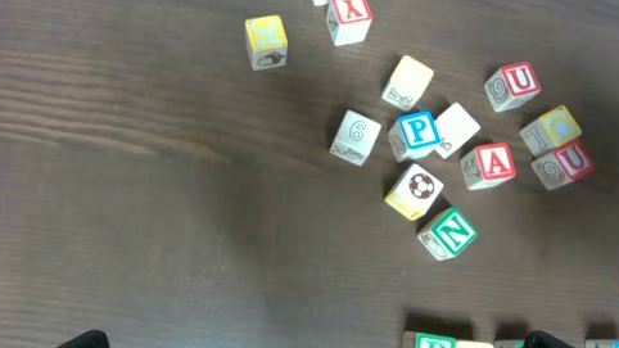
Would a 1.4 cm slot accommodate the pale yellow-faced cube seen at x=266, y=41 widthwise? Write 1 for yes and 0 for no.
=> 0
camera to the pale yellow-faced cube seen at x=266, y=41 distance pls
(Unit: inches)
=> Around 13.4 in.
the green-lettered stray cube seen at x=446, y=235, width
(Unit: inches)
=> Around 1.5 in.
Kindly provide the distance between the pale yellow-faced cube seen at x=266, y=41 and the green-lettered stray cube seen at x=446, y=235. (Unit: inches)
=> Around 8.3 in.
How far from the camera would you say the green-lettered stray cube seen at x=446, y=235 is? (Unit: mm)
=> Around 321 mm.
